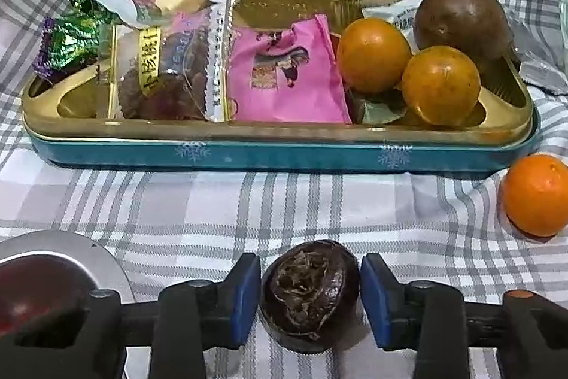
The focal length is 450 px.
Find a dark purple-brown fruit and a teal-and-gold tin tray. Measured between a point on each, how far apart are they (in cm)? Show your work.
Dark purple-brown fruit: at (309, 301), depth ≈ 13.5 cm
Teal-and-gold tin tray: at (282, 152), depth ≈ 21.2 cm
Difference in the image plane ≈ 4.9 cm
Depth difference = 21.2 - 13.5 = 7.7 cm
Total distance = sqrt(difference in the image plane^2 + depth difference^2) = sqrt(4.9^2 + 7.7^2) = 9.1 cm
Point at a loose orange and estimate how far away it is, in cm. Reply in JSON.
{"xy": [539, 194], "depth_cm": 18.9}
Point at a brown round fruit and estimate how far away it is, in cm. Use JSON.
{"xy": [461, 17], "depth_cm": 23.5}
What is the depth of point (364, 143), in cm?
21.1
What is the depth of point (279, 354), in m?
0.16
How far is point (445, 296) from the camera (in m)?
0.10
